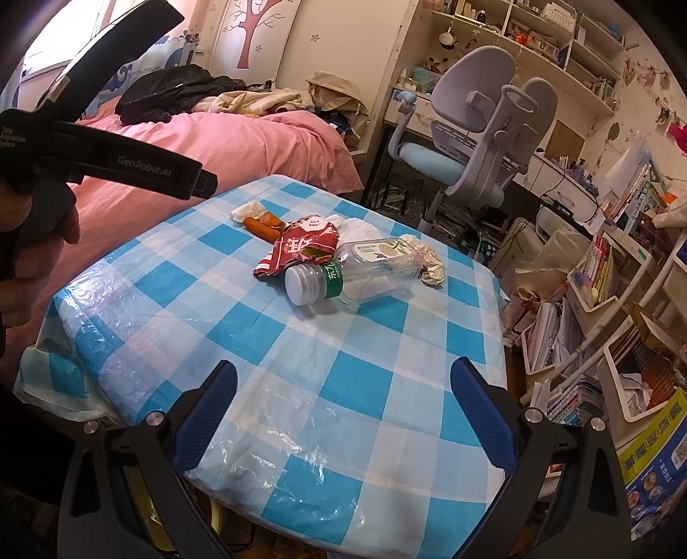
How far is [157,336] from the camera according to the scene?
0.188 metres

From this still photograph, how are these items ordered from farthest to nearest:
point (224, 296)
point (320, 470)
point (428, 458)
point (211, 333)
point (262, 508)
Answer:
point (224, 296) > point (211, 333) > point (428, 458) > point (320, 470) > point (262, 508)

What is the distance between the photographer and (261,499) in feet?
0.405

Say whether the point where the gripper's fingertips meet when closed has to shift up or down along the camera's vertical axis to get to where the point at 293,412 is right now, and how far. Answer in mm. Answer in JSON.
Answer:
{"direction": "down", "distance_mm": 57}

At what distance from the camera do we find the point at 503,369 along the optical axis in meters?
0.270

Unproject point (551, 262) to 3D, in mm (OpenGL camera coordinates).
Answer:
(785, 101, -764)

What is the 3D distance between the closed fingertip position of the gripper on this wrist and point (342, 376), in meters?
0.100

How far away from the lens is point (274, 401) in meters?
0.185

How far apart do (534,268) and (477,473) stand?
0.926 m

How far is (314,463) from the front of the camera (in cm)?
15.5

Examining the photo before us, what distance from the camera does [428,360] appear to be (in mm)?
258

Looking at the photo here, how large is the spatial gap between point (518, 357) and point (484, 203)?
0.692 m

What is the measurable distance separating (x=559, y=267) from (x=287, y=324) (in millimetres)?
1017

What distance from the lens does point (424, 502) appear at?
142 mm

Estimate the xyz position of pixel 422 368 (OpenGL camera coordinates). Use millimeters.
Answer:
(80, -80, -250)

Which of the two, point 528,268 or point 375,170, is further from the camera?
point 375,170

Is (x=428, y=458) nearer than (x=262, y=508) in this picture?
No

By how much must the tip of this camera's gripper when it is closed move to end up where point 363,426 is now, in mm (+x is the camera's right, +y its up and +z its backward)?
(15, -71, -59)

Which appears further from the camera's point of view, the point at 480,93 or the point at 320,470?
the point at 480,93

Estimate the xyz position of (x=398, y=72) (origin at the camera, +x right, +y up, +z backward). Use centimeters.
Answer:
(26.5, 104.6, -93.8)

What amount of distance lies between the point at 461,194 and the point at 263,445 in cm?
70.9

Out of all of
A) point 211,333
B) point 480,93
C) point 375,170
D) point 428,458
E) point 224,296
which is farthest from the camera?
point 375,170

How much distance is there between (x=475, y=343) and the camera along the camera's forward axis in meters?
0.297

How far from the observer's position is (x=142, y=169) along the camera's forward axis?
8.3 cm

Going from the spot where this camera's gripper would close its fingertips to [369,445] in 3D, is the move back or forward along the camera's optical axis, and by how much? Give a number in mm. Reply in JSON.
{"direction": "forward", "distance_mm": 47}

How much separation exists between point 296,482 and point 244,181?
49.3 centimetres

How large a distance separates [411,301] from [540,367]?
75.8 cm
